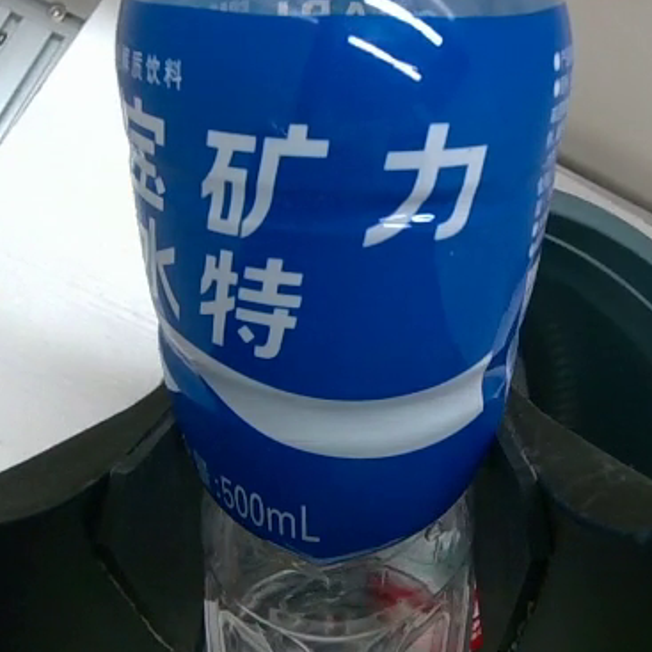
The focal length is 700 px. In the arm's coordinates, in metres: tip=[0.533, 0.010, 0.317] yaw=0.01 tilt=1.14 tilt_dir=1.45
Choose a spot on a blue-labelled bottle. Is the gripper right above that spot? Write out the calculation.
Blue-labelled bottle: at (345, 55)
Where the gripper would land: (345, 371)
Error right in the picture ≈ -0.021 m
Error up in the picture ≈ 0.020 m
Picture right, in the arm's axes = (cos(yaw), sin(yaw)) = (cos(0.01), sin(0.01)) = (1.000, 0.010)
Picture up, in the arm's axes = (-sin(yaw), cos(yaw)) = (-0.010, 1.000)
Move = error right * picture right + error up * picture up = -0.021 * (1.000, 0.010) + 0.020 * (-0.010, 1.000) = (-0.021, 0.020) m
Target = tip + move = (0.533, 0.010) + (-0.021, 0.020) = (0.512, 0.030) m
Distance to move = sqrt((-0.021)^2 + 0.020^2) = 0.029 m
Lined up (within 0.02 m)? 0.029 >= 0.02, so no
